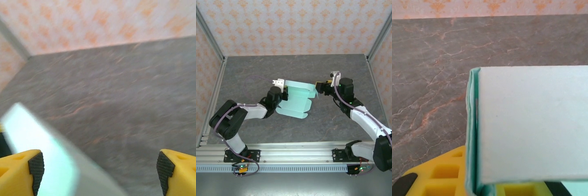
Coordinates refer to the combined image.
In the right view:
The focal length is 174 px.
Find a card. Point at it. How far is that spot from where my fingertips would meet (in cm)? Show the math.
Where the fingertips would meet: pixel (478, 154), depth: about 9.4 cm
Card: pixel (545, 125), depth: about 5.1 cm
Ahead = object depth - fingertip depth = 5.1 - 9.4 = -4.3 cm
Right of the fingertips: about 1.9 cm
Down from the fingertips: about -2.4 cm
Total distance = sqrt(ahead^2 + right^2 + down^2) = sqrt((-4.3)^2 + 1.9^2 + (-2.4)^2) = 5.3 cm
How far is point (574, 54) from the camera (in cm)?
37.8
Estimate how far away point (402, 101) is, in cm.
23.8
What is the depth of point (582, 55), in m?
0.378
